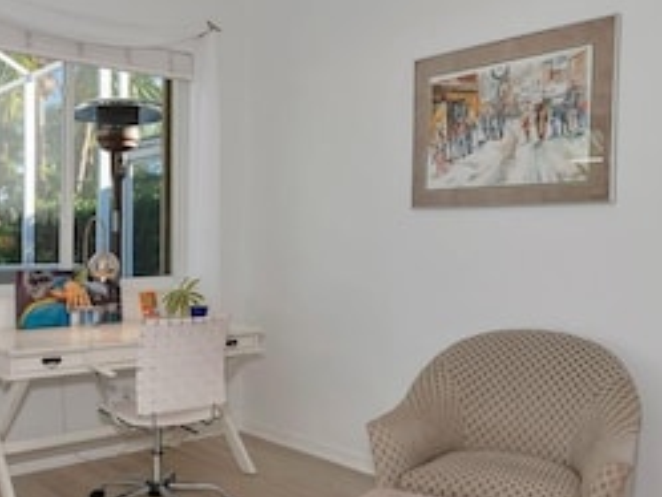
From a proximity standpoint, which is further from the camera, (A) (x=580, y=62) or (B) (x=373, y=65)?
(B) (x=373, y=65)

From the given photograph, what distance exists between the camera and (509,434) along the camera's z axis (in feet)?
9.80

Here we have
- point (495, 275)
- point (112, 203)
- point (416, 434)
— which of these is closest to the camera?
point (416, 434)

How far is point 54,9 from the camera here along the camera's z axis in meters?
3.72

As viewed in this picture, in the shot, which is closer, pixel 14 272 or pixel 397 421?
pixel 397 421

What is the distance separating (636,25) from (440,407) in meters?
1.68

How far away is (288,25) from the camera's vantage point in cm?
452

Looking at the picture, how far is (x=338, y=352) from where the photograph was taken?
167 inches

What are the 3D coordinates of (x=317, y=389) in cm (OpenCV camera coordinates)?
(-11, 81, 433)

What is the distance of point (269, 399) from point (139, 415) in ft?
5.18

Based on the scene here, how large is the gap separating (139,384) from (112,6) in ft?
7.43

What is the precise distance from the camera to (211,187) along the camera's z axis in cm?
445

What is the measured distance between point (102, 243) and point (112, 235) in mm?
85

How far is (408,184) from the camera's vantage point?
12.8 feet

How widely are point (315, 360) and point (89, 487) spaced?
1.47 m

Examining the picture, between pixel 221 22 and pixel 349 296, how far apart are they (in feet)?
6.45

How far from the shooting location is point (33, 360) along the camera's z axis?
3.01m

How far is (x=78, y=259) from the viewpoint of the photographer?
13.4 feet

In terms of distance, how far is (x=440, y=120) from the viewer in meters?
3.75

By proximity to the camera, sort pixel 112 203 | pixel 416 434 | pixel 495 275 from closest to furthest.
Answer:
pixel 416 434, pixel 495 275, pixel 112 203

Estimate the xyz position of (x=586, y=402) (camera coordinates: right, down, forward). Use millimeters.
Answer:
(883, 559, 2926)

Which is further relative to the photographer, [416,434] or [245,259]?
[245,259]

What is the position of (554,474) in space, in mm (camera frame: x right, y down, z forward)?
(709, 755, 2675)
